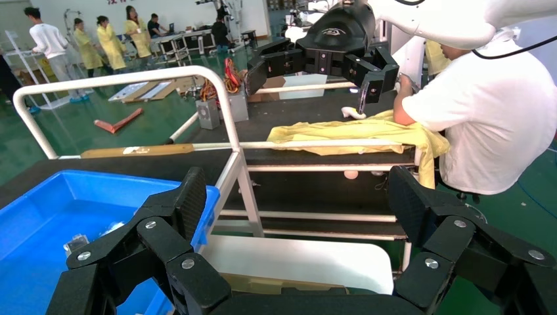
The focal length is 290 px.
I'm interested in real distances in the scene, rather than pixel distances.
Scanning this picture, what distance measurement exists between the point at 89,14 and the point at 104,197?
676.9 centimetres

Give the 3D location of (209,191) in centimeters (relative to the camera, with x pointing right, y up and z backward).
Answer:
(-13.0, -5.6, -53.2)

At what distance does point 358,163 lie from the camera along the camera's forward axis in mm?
1091

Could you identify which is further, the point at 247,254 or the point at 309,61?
the point at 247,254

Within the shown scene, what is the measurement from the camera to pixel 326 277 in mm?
689

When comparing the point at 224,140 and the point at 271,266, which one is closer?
the point at 271,266

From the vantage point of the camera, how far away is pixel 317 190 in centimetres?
160.3

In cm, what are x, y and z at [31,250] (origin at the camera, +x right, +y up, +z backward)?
(-44.9, -16.2, -51.3)

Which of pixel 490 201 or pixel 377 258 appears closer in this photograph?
pixel 377 258

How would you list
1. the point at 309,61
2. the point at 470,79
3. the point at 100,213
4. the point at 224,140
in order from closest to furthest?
the point at 309,61, the point at 100,213, the point at 470,79, the point at 224,140

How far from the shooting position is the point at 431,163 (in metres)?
0.997

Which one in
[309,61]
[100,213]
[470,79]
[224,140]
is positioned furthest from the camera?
[224,140]

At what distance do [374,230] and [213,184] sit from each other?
3.453ft

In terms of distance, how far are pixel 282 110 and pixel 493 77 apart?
0.933 m

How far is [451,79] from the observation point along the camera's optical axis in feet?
3.257

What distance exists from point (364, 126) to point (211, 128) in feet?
2.511

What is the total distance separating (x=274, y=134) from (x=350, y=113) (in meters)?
0.387

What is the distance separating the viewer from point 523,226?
1.596m

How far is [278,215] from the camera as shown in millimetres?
1525

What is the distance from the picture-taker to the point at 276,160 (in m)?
1.171

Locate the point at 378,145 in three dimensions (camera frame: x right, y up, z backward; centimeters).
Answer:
(36.2, 5.8, -104.7)

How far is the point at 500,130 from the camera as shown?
40.23 inches

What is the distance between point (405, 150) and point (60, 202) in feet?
3.445
